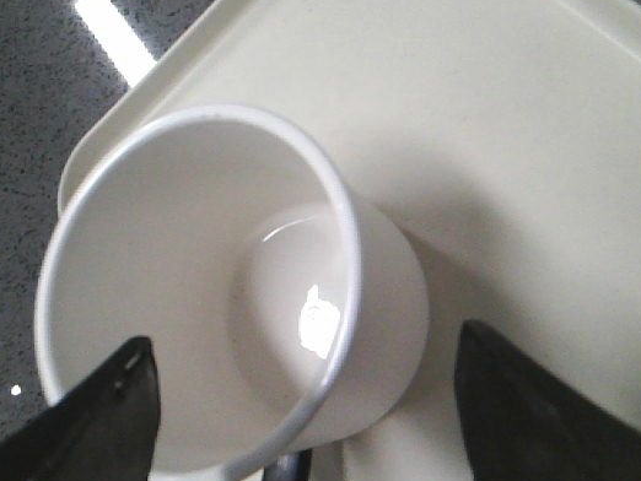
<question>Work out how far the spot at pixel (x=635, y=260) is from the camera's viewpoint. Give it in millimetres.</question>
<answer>Approximately 192 mm.</answer>
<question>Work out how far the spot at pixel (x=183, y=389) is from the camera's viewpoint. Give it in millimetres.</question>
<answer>Approximately 193 mm.</answer>
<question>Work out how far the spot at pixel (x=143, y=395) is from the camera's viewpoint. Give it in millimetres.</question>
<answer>Approximately 102 mm.</answer>
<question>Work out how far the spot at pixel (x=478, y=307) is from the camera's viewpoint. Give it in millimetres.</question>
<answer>Approximately 208 mm.</answer>
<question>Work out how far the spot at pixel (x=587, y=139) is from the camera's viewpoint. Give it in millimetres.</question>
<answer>Approximately 205 mm.</answer>
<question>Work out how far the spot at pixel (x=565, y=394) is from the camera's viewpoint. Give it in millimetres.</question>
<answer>Approximately 89 mm.</answer>
